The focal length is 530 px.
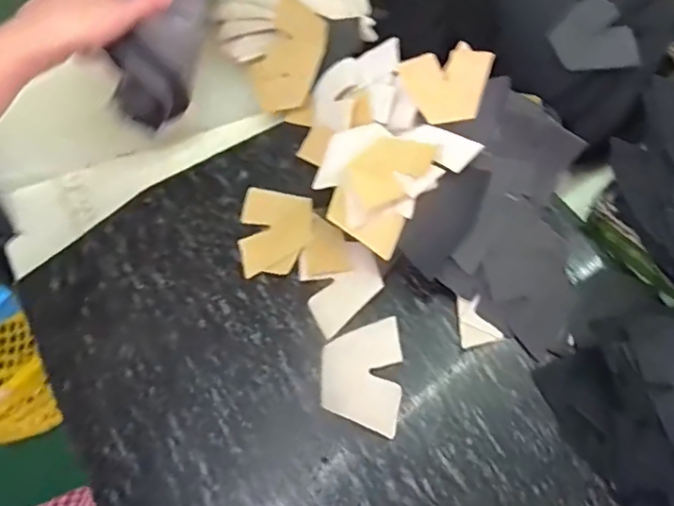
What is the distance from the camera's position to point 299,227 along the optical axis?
0.451 meters

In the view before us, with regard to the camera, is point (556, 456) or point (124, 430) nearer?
point (556, 456)

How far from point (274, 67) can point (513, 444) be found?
1.293ft

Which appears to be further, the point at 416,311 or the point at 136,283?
the point at 136,283

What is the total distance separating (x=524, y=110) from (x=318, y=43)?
0.207m

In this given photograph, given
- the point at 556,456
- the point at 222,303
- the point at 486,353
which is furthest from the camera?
the point at 222,303

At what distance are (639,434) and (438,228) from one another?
19.5 cm

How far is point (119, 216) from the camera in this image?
0.488 meters

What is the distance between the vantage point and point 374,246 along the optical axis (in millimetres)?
404

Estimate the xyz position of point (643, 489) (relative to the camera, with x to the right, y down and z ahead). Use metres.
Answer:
(0.188, 0.145, 0.313)

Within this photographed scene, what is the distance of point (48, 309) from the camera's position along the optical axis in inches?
17.85

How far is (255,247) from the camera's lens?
1.482 ft

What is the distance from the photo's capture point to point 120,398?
1.366 feet

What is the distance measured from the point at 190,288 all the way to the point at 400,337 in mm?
168

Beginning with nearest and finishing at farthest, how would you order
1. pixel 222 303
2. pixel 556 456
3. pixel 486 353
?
1. pixel 556 456
2. pixel 486 353
3. pixel 222 303

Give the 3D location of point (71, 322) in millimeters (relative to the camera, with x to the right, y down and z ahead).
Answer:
(-188, 47, 447)

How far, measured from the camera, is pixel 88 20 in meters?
0.441

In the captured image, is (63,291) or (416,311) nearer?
(416,311)

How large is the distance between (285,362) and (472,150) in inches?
8.53

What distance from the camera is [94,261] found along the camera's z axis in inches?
18.40

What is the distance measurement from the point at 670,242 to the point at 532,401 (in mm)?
156

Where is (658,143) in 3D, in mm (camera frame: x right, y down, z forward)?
(252, -85, 370)

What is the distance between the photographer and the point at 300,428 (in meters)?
0.388
